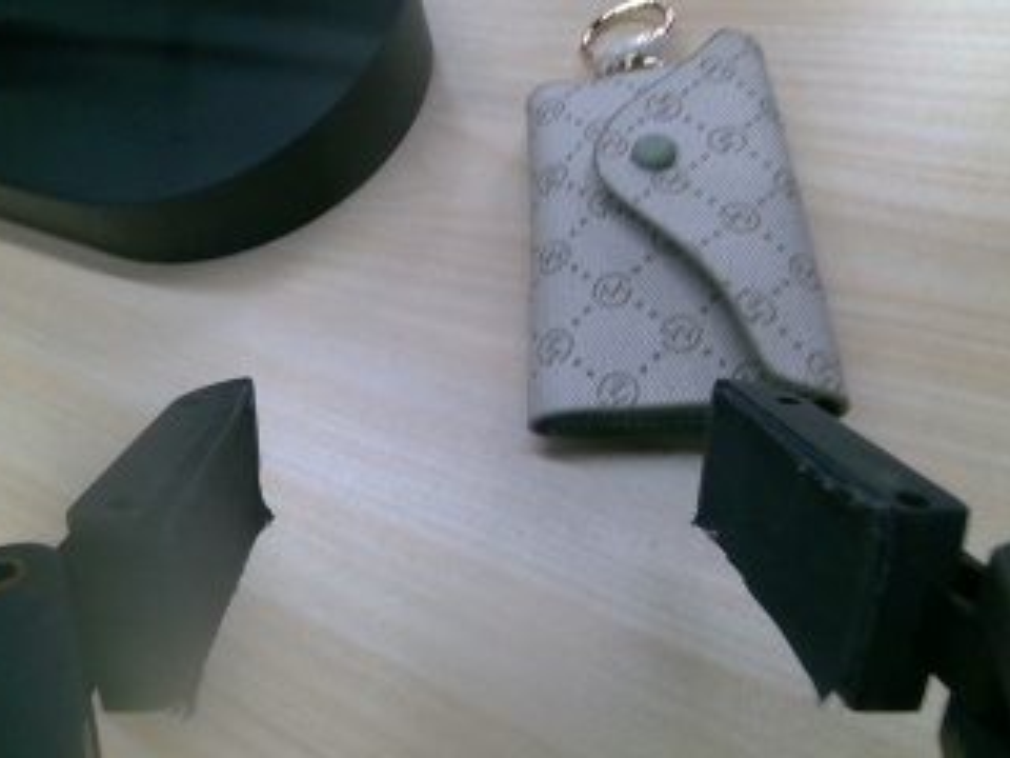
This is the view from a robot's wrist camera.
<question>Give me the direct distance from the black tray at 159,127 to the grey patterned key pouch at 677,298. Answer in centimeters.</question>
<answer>19.7 cm.</answer>
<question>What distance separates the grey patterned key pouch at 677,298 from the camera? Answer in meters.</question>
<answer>0.150 m.</answer>
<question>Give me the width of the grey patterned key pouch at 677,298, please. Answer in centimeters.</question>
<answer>6.0 cm.</answer>
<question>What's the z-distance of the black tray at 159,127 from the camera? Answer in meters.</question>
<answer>0.251 m.</answer>
